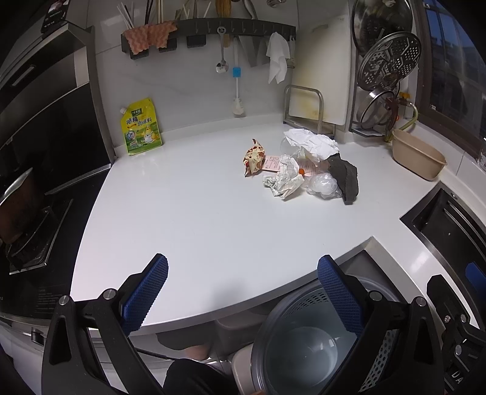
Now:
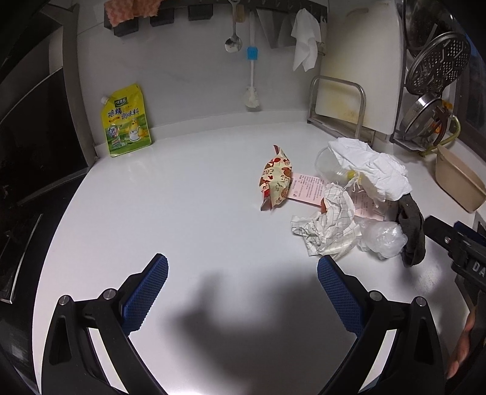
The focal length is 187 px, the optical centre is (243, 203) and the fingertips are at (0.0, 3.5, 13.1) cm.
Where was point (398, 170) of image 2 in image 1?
[326, 142]
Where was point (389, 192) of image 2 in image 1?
[320, 155]
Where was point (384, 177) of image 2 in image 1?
[316, 147]
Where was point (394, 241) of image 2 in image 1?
[326, 182]
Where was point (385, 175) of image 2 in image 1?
[316, 146]
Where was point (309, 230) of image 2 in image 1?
[272, 180]
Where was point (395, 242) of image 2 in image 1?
[327, 182]
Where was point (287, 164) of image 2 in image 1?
[261, 149]
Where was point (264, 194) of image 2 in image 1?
[245, 166]
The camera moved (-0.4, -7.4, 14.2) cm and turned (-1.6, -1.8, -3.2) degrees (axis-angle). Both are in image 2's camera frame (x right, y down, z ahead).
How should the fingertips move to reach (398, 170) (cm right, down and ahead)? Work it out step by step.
Same point in image 1: (326, 142)
Lens distortion: too large to triangulate
Depth by eye ≈ 15.4 cm
Right of the camera ≈ 17.5 cm
Down from the camera ≈ -3.8 cm
Offset = (right, down, depth) - fingertips = (17.5, -3.8, 15.4) - (0.0, 3.5, 13.1) = (17.5, -7.3, 2.3) cm
Between the fingers? no
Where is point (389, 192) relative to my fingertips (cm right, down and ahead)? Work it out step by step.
Same point in image 1: (320, 155)
Lens distortion: too large to triangulate
Depth by eye ≈ 15.1 cm
Right of the camera ≈ 15.3 cm
Down from the camera ≈ -1.1 cm
Offset = (right, down, depth) - fingertips = (15.3, -1.1, 15.1) - (0.0, 3.5, 13.1) = (15.3, -4.6, 2.0) cm
Between the fingers? no
